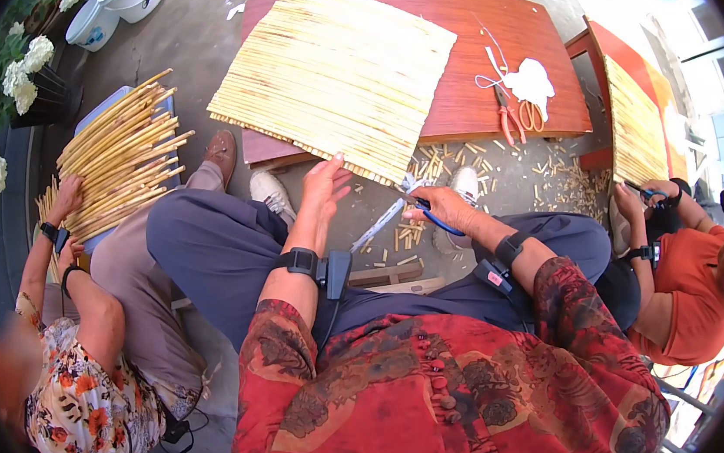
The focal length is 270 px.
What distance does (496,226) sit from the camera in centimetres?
38.6

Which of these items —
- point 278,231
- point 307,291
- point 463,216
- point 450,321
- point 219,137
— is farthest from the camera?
point 219,137

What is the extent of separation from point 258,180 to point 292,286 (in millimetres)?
414

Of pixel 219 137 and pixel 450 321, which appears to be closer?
pixel 450 321

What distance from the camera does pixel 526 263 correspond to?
1.088 ft

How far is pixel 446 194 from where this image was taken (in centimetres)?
43.5

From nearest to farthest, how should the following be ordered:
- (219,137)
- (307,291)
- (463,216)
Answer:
(307,291), (463,216), (219,137)

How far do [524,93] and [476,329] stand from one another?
0.550 m

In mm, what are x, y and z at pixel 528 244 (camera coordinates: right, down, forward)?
(244, 28, 338)

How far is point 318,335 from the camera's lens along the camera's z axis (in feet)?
1.153

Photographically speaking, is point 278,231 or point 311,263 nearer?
point 311,263

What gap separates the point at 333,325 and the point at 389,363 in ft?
0.464

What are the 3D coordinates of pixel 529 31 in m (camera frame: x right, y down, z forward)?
(0.466, -0.528, 0.478)

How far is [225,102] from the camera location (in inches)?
17.64

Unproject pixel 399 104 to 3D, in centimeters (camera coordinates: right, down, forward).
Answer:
(7.0, -22.6, 45.6)

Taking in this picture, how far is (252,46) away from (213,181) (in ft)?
1.098

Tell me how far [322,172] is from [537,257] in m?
0.357

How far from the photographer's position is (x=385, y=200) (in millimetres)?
702

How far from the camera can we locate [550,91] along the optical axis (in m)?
0.478

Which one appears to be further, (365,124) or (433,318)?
(365,124)

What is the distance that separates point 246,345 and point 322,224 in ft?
0.675

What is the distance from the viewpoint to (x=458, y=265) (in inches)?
28.03

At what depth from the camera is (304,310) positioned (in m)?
0.315
